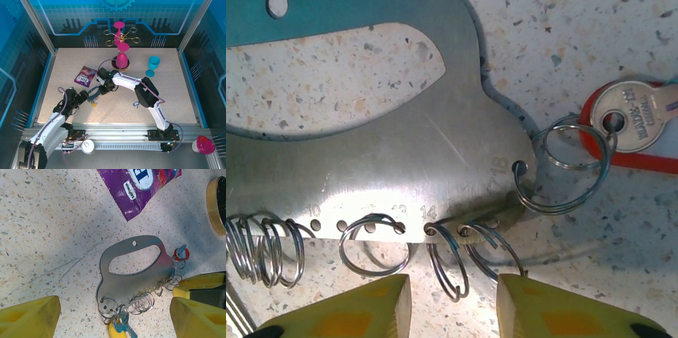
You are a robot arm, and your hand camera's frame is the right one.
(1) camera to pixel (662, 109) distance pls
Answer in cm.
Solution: 8.3 cm
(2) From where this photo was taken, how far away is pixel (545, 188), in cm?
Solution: 9.5 cm
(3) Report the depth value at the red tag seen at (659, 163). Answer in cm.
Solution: 8.7 cm
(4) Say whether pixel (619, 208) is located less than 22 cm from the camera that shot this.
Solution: yes
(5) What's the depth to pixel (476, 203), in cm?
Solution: 10.1 cm
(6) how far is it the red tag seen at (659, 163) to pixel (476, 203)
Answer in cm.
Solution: 5.0 cm
